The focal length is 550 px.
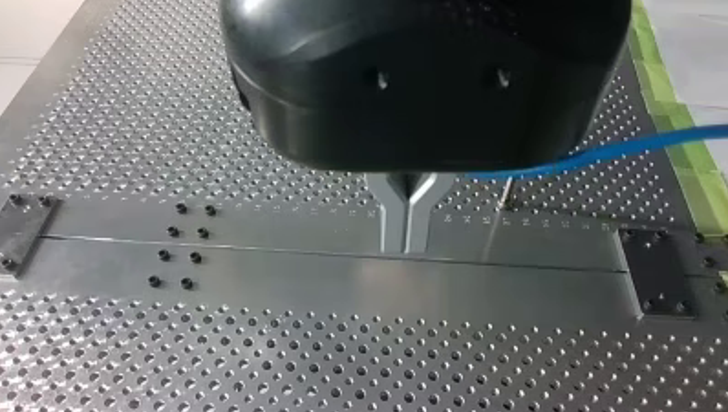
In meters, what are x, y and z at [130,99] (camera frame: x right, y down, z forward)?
(-0.289, -0.131, 0.693)

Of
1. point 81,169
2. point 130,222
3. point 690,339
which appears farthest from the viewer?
point 81,169

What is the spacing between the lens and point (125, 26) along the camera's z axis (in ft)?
2.618

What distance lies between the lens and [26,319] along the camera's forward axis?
1.609ft

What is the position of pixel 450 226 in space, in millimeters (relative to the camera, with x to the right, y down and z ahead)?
(89, 21, 569)

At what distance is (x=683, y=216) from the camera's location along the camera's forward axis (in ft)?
1.909

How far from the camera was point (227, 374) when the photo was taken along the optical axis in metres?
0.463

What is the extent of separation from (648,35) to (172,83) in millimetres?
662

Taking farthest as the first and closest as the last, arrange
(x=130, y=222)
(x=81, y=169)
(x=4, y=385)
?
(x=81, y=169), (x=130, y=222), (x=4, y=385)

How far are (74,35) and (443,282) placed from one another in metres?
0.626

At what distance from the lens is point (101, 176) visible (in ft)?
1.991

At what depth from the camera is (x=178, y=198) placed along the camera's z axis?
1.927ft

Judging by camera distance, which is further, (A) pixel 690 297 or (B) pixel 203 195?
(B) pixel 203 195

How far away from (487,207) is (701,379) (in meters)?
0.243

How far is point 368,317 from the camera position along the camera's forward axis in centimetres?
49.7

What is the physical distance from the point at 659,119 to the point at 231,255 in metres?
0.531

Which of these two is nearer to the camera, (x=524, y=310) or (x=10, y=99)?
(x=524, y=310)

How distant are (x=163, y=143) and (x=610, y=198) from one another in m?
0.500

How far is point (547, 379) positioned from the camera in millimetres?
461

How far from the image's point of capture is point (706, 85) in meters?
0.736

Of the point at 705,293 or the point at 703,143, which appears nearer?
the point at 705,293

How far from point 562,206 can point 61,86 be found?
621 mm

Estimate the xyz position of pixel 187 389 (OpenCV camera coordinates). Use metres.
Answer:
(-0.144, 0.149, 0.451)
